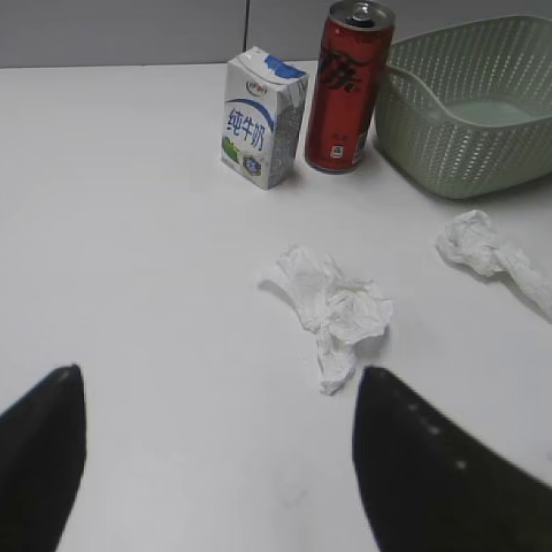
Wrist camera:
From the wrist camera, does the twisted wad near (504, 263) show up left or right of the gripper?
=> right
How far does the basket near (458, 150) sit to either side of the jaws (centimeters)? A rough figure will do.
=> 20cm right
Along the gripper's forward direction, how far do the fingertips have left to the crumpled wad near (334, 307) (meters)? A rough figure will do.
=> roughly 0.28m
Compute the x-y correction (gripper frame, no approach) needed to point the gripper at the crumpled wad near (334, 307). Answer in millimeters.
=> 89mm right, 107mm down
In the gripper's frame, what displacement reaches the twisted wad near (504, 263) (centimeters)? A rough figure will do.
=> 23cm right, 9cm down, 32cm forward
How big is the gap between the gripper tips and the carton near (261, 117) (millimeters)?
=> roughly 410mm
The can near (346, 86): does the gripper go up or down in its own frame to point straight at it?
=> up
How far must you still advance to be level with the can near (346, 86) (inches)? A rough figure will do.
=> roughly 16in
